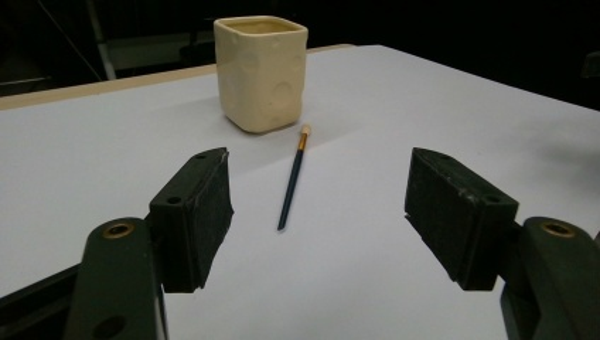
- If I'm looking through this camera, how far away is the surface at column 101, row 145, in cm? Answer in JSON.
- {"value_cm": 32}
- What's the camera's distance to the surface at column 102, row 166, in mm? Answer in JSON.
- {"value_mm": 287}
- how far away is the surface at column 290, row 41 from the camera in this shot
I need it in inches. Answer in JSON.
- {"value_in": 12}
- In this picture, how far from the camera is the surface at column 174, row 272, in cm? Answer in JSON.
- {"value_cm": 7}
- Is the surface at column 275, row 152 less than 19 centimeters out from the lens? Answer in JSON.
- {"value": false}
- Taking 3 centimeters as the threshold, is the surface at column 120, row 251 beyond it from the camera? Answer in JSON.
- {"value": true}
